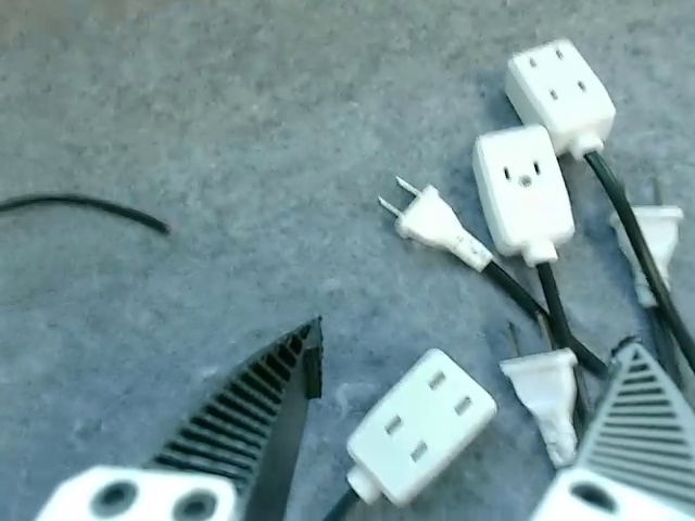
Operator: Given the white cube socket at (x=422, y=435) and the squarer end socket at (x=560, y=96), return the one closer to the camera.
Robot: the white cube socket
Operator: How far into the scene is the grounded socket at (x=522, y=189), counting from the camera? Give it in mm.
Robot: approx. 194 millimetres
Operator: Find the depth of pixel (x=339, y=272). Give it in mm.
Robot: approx. 208 millimetres
